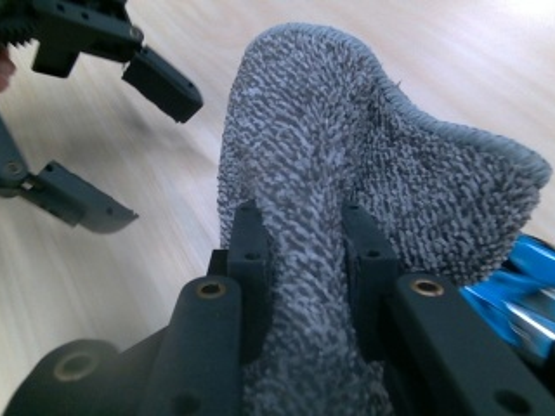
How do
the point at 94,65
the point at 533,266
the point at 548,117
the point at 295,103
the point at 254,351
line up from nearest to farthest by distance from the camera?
the point at 254,351
the point at 295,103
the point at 533,266
the point at 548,117
the point at 94,65

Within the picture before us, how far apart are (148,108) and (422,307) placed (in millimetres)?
227

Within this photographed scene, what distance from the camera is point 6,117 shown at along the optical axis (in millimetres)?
246

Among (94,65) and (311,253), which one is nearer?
(311,253)

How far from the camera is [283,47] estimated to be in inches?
3.92

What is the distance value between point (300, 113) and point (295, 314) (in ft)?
0.162

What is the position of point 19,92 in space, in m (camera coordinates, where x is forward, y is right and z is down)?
(0.257, -0.181, -0.081)

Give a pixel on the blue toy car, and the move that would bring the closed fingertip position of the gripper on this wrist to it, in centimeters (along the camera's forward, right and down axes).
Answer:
(545,300), offset (3.7, 9.9, 3.0)

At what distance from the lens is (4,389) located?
6.35 inches

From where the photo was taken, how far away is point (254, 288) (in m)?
0.072

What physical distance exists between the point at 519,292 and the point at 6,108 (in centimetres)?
31.5

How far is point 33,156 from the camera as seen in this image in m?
0.227

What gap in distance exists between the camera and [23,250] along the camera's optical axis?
196 millimetres

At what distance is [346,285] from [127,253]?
0.147 m

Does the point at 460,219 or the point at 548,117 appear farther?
the point at 548,117

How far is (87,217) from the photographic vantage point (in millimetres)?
151

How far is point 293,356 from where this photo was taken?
0.071m

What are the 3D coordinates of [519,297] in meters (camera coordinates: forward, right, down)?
(0.151, 0.095, 0.035)
